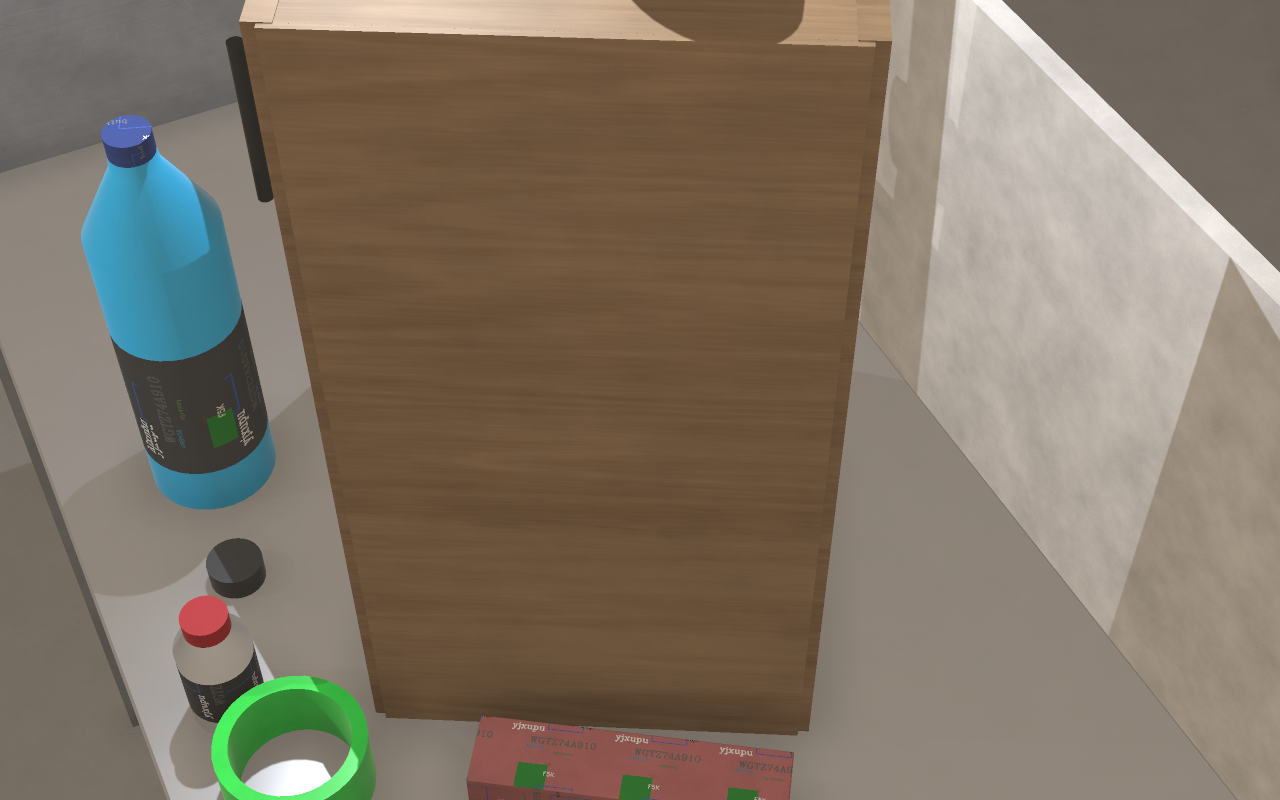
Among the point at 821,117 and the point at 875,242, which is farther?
the point at 875,242

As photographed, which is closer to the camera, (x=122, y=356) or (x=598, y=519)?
(x=598, y=519)

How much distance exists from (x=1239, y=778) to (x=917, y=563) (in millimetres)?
367

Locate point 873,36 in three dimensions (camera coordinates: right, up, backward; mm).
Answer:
(100, 155, -807)

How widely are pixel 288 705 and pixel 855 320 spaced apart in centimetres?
48.1

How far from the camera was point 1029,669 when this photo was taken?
4.100ft

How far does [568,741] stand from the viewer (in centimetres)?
117.1

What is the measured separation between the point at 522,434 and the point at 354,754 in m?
0.270

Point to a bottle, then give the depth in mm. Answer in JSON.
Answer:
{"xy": [177, 324], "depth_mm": 1202}

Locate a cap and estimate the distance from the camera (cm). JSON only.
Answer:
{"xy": [236, 568], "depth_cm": 128.4}

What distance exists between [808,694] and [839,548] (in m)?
0.157

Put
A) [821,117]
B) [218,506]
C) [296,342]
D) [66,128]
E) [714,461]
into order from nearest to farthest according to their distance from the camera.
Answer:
[821,117] < [714,461] < [218,506] < [296,342] < [66,128]

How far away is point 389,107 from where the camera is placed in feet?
2.764

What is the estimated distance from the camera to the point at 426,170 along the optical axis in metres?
0.869

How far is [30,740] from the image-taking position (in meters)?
2.167

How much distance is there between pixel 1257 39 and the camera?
9.893 ft

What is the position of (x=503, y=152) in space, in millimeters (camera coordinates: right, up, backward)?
(-62, 112, -859)

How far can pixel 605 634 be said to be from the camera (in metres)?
1.142

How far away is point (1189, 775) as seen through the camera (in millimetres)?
1197
